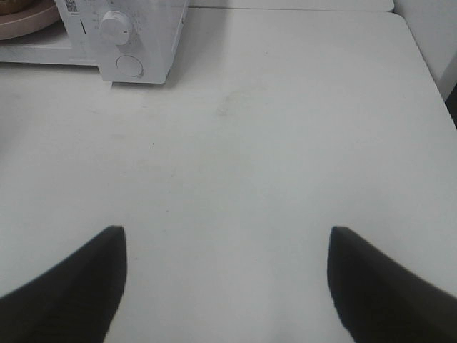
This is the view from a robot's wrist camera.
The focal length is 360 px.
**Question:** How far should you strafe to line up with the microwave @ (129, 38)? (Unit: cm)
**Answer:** left 11.8 centimetres

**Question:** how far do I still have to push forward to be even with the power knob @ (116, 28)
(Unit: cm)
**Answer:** roughly 36.1 centimetres

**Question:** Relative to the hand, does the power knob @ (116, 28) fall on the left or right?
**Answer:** left

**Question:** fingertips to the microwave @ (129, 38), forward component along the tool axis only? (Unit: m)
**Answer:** roughly 0.381 metres

